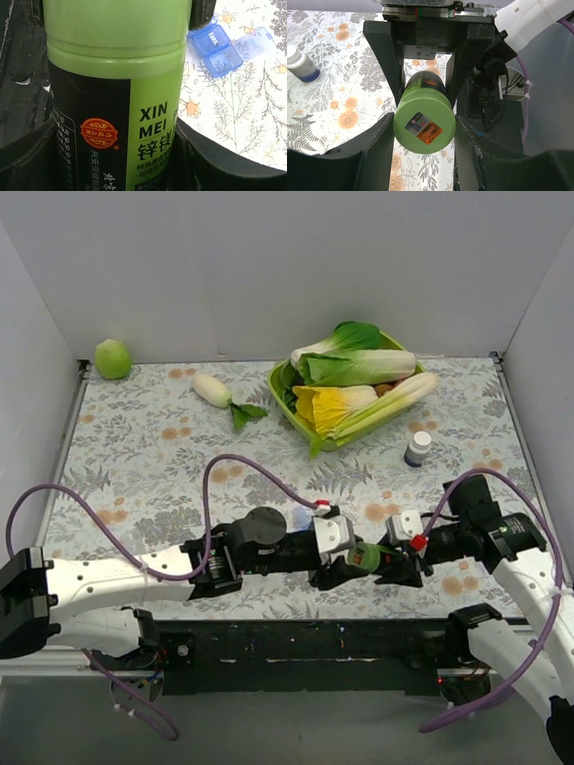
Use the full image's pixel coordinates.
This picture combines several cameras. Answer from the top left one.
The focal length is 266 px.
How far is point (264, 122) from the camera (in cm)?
31.3
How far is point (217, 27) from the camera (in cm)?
31.4
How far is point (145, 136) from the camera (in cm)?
8.8
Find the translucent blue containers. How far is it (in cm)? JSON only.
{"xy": [226, 48], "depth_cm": 30.9}
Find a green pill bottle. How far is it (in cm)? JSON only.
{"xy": [114, 119], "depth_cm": 8.3}
